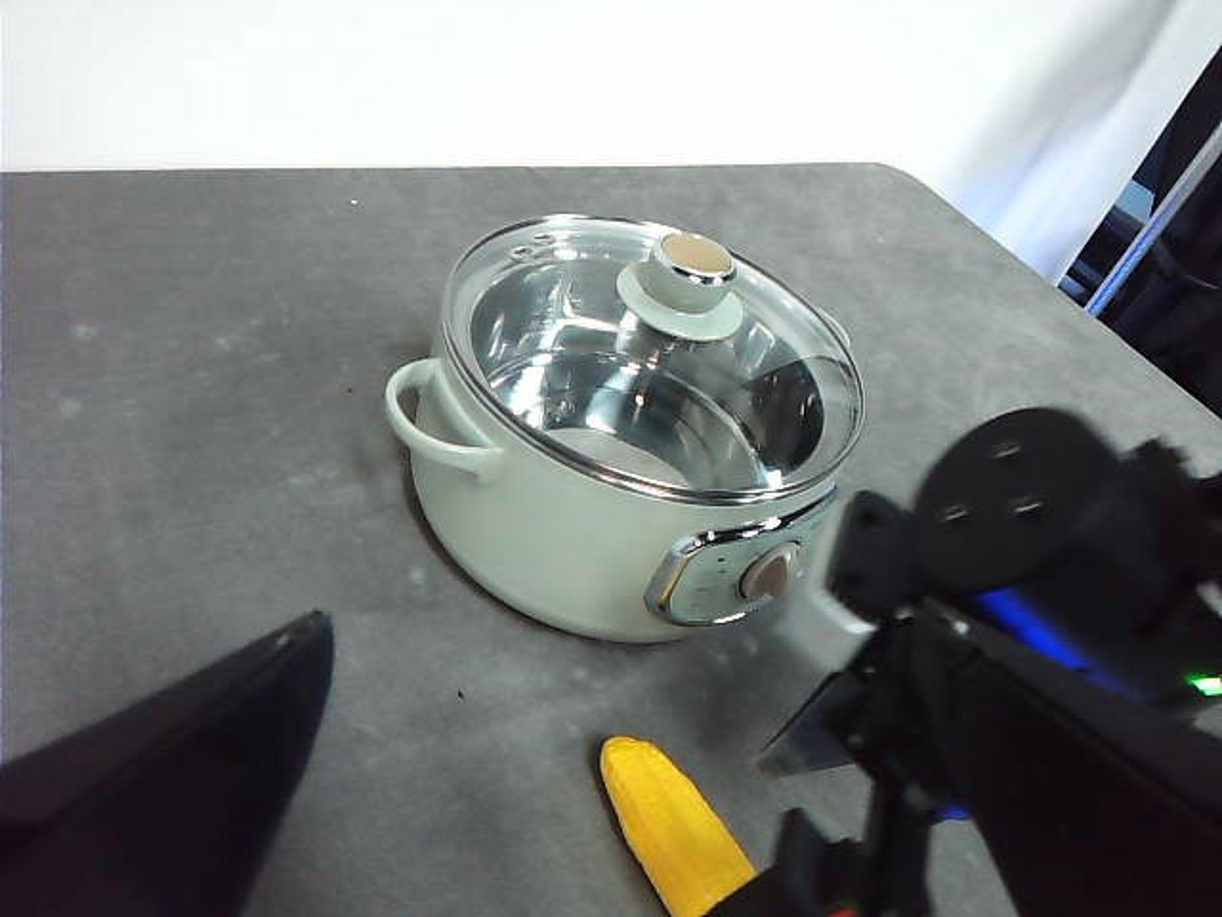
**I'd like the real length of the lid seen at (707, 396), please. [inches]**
9.2

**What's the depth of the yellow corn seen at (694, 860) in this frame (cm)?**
37.3

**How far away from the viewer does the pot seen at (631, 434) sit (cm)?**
58.9

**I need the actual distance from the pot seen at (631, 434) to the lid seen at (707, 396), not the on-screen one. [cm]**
5.9

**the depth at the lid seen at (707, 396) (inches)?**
22.5

